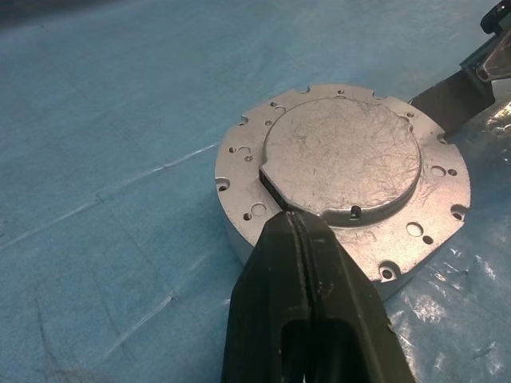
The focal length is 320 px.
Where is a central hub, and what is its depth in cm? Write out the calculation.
Pixel: (341, 163)
Opposite edges: (264, 147), (419, 177)
Size in pixels = sqrt((419 - 264)**2 + (177 - 147)**2) = 158 px
Physical size ~ 5.8 cm
Depth = focal length * physical size / size in pixels = 320 * 5.8 / 158 = 11.7 cm
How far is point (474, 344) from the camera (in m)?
0.109
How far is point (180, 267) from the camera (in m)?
0.133
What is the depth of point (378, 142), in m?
0.121
